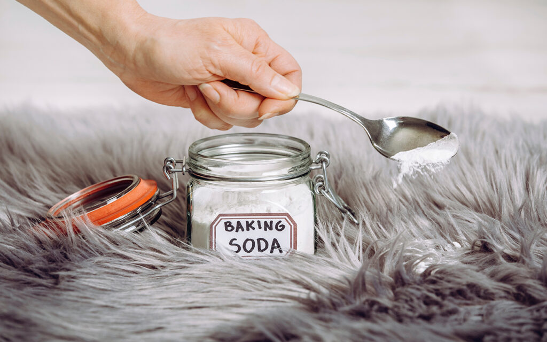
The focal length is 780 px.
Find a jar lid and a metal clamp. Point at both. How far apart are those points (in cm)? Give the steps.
Jar lid: pixel (111, 202), depth ≈ 56.3 cm
Metal clamp: pixel (157, 203), depth ≈ 59.4 cm
Difference across the image ≈ 2.9 cm
Depth difference = 59.4 − 56.3 = 3.1 cm
Straight-line distance = √(difference across the image² + depth difference²) = √(2.9² + 3.1²) = 4.2 cm
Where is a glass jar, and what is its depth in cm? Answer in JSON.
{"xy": [221, 196], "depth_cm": 54.2}
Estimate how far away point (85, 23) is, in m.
0.634
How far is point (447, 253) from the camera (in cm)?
54.1
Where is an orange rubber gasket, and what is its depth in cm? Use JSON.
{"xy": [117, 204], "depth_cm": 56.4}
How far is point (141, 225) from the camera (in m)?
0.575
